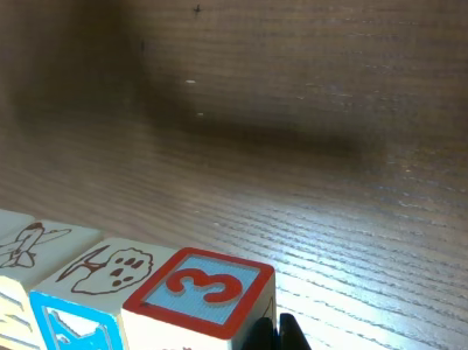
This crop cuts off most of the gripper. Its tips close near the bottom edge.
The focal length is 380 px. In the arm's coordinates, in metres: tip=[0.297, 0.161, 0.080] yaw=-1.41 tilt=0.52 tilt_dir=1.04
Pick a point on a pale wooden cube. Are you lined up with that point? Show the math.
Pale wooden cube: pixel (194, 309)
Spot straight below the gripper: (343, 264)
Error right in the picture ≈ -0.015 m
Error up in the picture ≈ 0.011 m, after correcting for the viewing angle (in raw pixels, the point is below the landing spot)
Picture right, in the arm's axes = (cos(yaw), sin(yaw)) = (cos(-1.41), sin(-1.41)) = (0.160, -0.987)
Picture up, in the arm's axes = (-sin(yaw), cos(yaw)) = (0.987, 0.160)
Move = error right · picture right + error up · picture up = -0.015 · (0.160, -0.987) + 0.011 · (0.987, 0.160) = (0.008, 0.017) m
Target = tip + move = (0.297, 0.161) + (0.008, 0.017) = (0.305, 0.178) m
Distance to move = √(0.008² + 0.017²) = 0.019 m
Lined up (within 0.02 m)? 0.019 < 0.02, so yes
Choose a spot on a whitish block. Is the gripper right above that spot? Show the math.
Whitish block: pixel (77, 299)
Spot straight below the gripper: (343, 264)
Error right in the picture ≈ -0.048 m
Error up in the picture ≈ 0.010 m, after correcting for the viewing angle (in raw pixels, the point is below the landing spot)
Picture right, in the arm's axes = (cos(yaw), sin(yaw)) = (cos(-1.41), sin(-1.41)) = (0.160, -0.987)
Picture up, in the arm's axes = (-sin(yaw), cos(yaw)) = (0.987, 0.160)
Move = error right · picture right + error up · picture up = -0.048 · (0.160, -0.987) + 0.010 · (0.987, 0.160) = (0.002, 0.049) m
Target = tip + move = (0.297, 0.161) + (0.002, 0.049) = (0.299, 0.210) m
Distance to move = √(0.002² + 0.049²) = 0.049 m
Lined up (within 0.02 m)? 0.049 ≥ 0.02, so no
